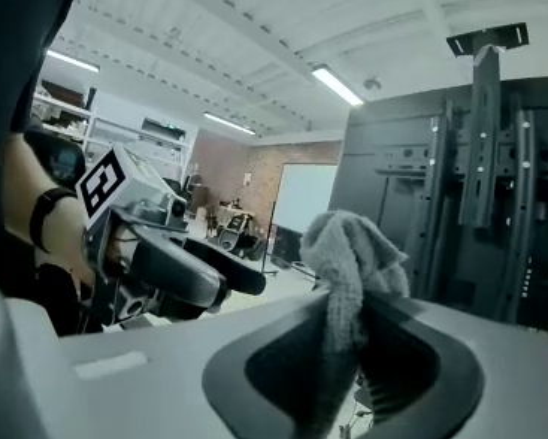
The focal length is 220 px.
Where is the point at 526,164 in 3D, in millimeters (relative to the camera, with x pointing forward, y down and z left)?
(241, -85, -465)

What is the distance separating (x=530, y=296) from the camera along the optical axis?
0.287 meters

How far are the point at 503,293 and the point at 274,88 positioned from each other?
3870mm

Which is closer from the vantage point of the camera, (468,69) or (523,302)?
(523,302)

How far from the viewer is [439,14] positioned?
0.920 m

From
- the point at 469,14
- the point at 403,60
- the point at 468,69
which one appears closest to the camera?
the point at 469,14

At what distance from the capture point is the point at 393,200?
66.3 centimetres

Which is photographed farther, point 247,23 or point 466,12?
point 247,23

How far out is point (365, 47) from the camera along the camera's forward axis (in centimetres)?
174.1

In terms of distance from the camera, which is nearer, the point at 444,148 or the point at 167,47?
the point at 444,148

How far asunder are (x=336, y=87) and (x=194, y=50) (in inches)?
88.11

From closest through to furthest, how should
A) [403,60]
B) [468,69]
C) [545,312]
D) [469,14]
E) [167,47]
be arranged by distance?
[545,312]
[469,14]
[468,69]
[403,60]
[167,47]

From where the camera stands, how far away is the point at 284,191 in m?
3.257

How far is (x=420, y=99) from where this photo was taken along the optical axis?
594 millimetres

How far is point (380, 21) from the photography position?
4.393ft

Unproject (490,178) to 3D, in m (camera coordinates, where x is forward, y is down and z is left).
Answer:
(0.337, -0.074, -0.466)

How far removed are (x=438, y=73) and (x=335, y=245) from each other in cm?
267.8

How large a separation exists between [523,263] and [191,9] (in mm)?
3216

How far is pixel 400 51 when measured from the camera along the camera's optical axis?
5.159ft

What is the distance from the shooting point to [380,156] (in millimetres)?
629

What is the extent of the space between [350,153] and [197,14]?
2578mm

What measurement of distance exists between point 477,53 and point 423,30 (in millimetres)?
1595

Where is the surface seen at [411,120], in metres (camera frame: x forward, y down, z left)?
(0.618, -0.338, -0.456)
